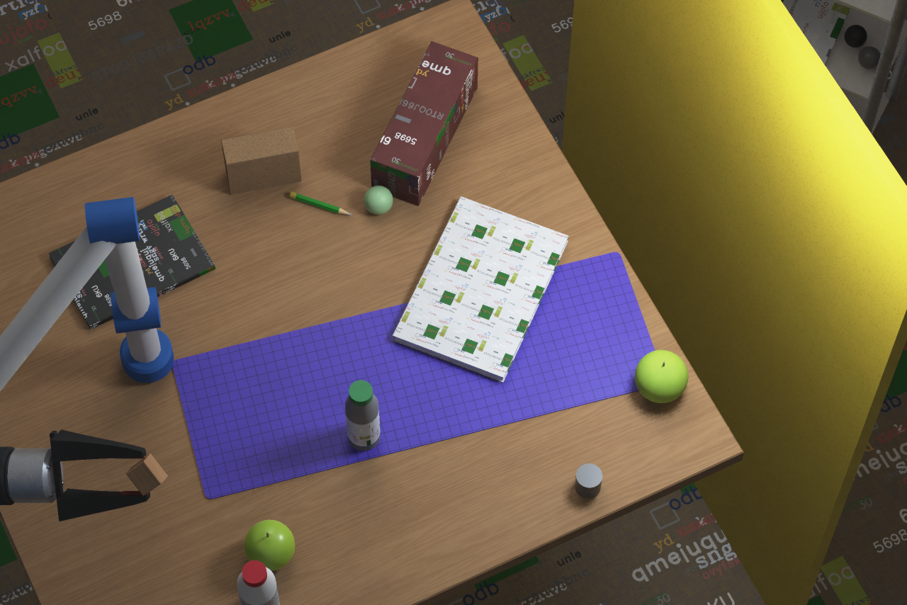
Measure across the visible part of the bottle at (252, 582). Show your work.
Real size ≈ 4.7 cm
Opposite edges: (237, 582), (275, 582)
Size in the image = 275 - 237 = 38 px
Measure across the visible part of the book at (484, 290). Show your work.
Real size ≈ 16.1 cm
Opposite edges: (427, 263), (534, 313)
Size in the image = √((534 - 427)² + (313 - 263)²) = 118 px
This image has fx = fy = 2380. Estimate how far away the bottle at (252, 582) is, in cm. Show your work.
Distance from the camera = focal length · real size / size in the image = 2380 · 4.7 / 38 = 294.4 cm
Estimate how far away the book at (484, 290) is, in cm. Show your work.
Distance from the camera = focal length · real size / size in the image = 2380 · 16.1 / 118 = 324.7 cm
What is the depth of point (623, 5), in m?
3.418
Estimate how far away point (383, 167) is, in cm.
321.7
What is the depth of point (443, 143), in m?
3.280
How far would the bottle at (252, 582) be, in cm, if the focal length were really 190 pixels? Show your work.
Distance from the camera = focal length · real size / size in the image = 190 · 4.7 / 38 = 23.5 cm
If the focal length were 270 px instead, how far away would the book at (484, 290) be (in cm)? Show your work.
Distance from the camera = focal length · real size / size in the image = 270 · 16.1 / 118 = 36.8 cm
